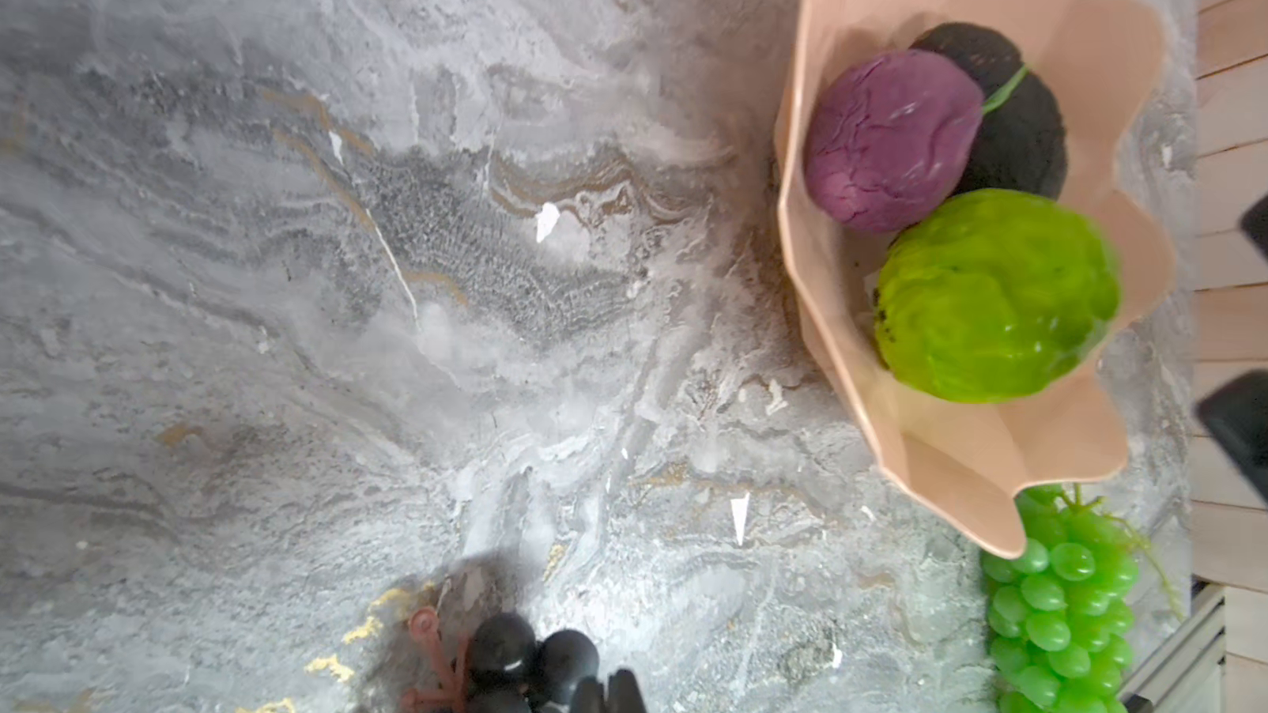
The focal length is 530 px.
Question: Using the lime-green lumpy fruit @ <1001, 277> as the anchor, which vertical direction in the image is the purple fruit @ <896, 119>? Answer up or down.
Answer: Up.

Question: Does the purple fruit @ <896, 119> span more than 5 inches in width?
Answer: No.

